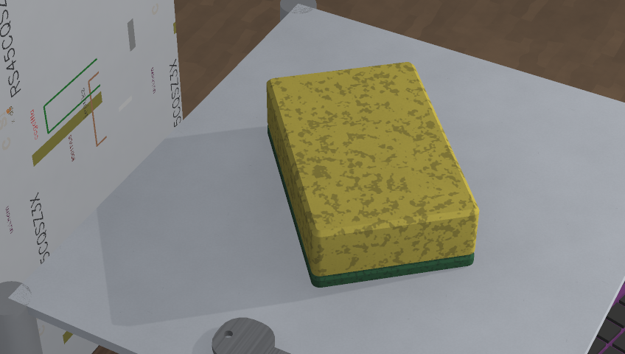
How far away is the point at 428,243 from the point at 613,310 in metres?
0.402

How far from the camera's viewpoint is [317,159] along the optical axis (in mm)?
603

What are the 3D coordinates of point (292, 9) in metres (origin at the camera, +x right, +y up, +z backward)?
(-0.011, 0.093, -0.752)

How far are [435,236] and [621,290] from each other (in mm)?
422

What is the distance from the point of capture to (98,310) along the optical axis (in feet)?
1.897

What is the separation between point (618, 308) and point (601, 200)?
1.098 feet

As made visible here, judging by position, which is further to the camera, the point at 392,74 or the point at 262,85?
the point at 262,85

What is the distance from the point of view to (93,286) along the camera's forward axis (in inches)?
23.18

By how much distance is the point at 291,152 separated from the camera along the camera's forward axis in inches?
23.90

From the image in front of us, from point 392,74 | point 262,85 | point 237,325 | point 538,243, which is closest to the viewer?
point 237,325

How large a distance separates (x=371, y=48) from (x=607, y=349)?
0.317 metres

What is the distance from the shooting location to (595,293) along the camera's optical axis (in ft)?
1.924

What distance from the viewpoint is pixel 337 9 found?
2.532m

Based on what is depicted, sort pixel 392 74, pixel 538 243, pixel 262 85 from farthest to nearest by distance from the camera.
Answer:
pixel 262 85
pixel 392 74
pixel 538 243

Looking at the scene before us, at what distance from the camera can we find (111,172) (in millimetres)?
1123

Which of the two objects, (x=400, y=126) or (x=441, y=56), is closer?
(x=400, y=126)

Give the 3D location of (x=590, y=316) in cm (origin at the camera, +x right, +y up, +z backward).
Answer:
(11.8, -5.9, -57.6)

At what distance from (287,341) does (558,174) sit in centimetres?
16.7

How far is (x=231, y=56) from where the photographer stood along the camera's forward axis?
7.930ft

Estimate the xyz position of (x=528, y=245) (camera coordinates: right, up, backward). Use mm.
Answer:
(97, -31, -609)

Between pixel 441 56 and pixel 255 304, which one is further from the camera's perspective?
pixel 441 56

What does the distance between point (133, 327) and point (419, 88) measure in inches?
7.07

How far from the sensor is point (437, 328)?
571 mm
